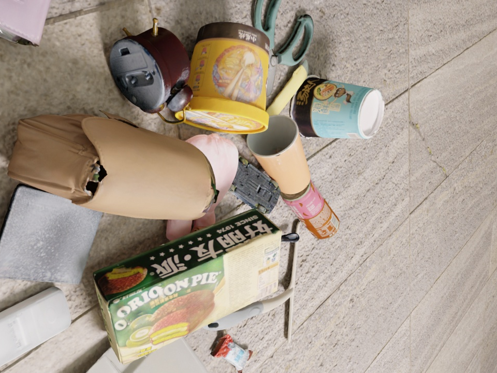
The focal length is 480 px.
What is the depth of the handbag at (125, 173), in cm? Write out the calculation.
Endpoints: (17, 134), (214, 199)
Actual size ≈ 21.5 cm
Size in the image = √((214 - 17)² + (199 - 134)²) = 207 px
Distance = focal length · actual size / size in the image = 480 · 21.5 / 207 = 49.9 cm
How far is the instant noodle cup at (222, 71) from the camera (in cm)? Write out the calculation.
Endpoints: (227, 21), (227, 133)
Actual size ≈ 14.2 cm
Size in the image = 133 - 21 = 112 px
Distance = focal length · actual size / size in the image = 480 · 14.2 / 112 = 60.9 cm
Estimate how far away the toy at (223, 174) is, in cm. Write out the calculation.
Endpoints: (213, 133), (188, 234)
Actual size ≈ 14.0 cm
Size in the image = √((213 - 188)² + (234 - 133)²) = 104 px
Distance = focal length · actual size / size in the image = 480 · 14.0 / 104 = 64.6 cm
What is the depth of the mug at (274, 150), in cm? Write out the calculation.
Endpoints: (252, 133), (297, 193)
Actual size ≈ 11.7 cm
Size in the image = √((297 - 252)² + (193 - 133)²) = 75 px
Distance = focal length · actual size / size in the image = 480 · 11.7 / 75 = 74.9 cm
